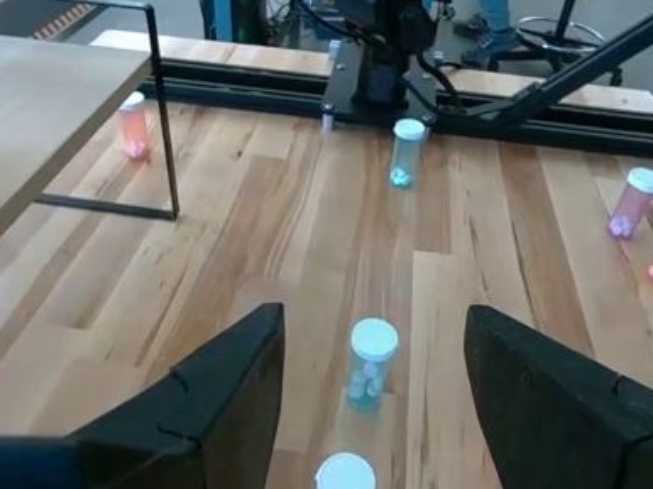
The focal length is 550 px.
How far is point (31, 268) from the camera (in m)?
0.417
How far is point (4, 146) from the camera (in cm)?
27.9
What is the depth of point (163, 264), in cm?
42.9
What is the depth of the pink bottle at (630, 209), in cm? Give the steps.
Actual span ~ 6.6 cm
Opposite edges: (616, 238), (650, 170)
Apparent span = sqrt((650 - 616)**2 + (238 - 170)**2) = 76 px
Distance from the camera = focal length * actual span / apparent span = 550 * 6.6 / 76 = 47.8 cm
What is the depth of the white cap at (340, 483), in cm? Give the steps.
Actual span ~ 2.6 cm
Opposite edges: (317, 483), (374, 483)
Apparent span = 374 - 317 = 57 px
Distance from the camera = focal length * actual span / apparent span = 550 * 2.6 / 57 = 25.1 cm
